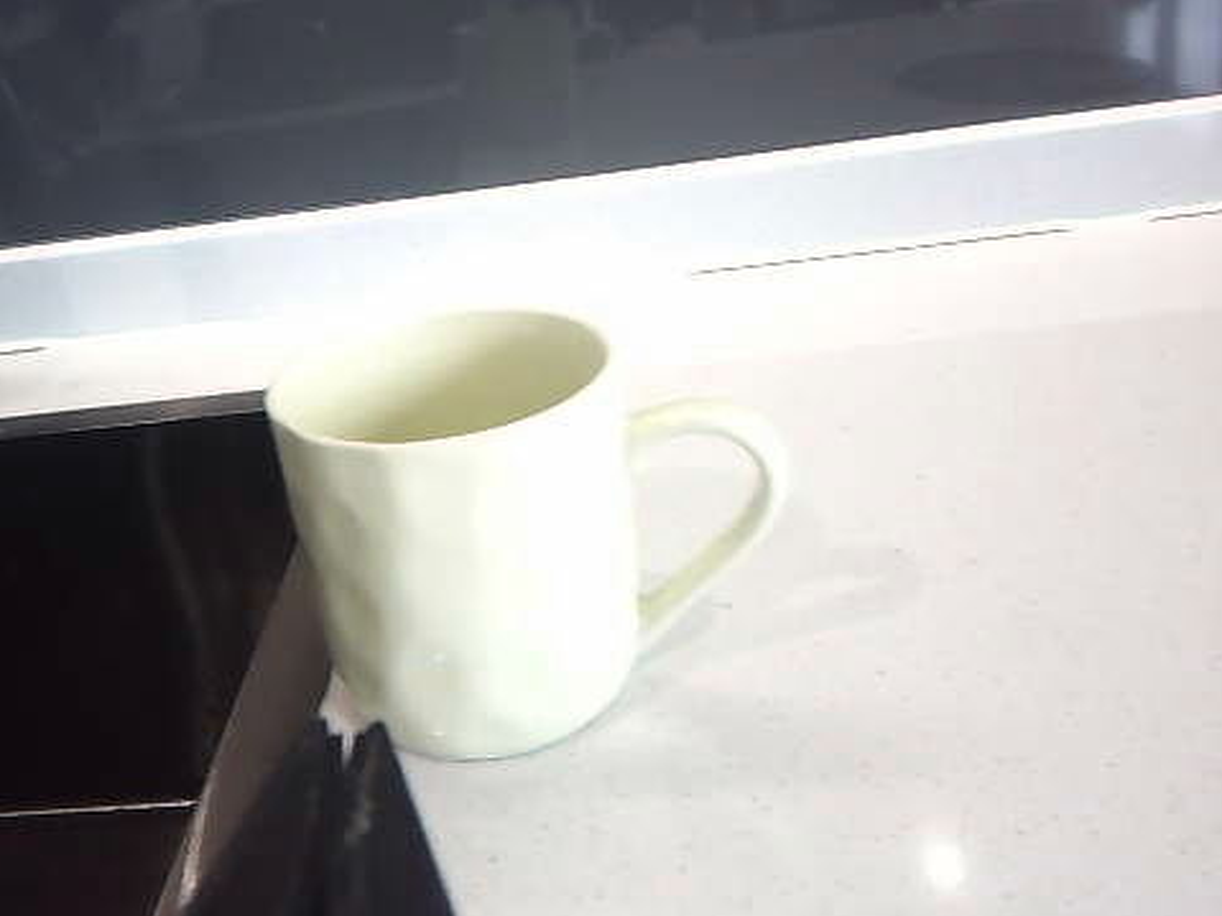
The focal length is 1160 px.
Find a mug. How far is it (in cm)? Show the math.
Position in the image: (463, 526)
Edges: (318, 579), (782, 448)
Size in pixels = sqrt((782 - 318)^2 + (579 - 448)^2) = 482 px
True size: about 11.6 cm
Depth = focal length * true size / size in pixels = 1160 * 11.6 / 482 = 27.9 cm
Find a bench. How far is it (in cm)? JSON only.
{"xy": [1008, 657], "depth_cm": 29.7}
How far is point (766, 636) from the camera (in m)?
0.317
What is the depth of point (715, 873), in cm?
24.5
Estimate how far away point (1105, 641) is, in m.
0.297
